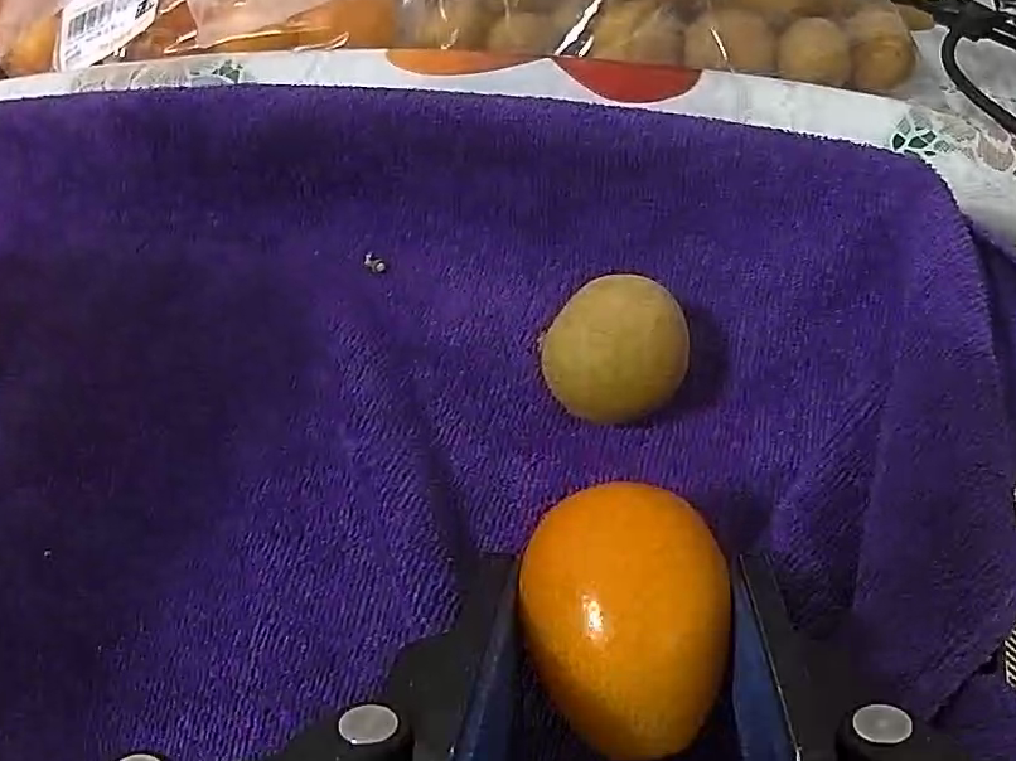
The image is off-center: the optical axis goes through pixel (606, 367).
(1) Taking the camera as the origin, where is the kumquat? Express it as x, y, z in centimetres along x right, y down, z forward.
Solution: [0.0, 3.1, 9.9]
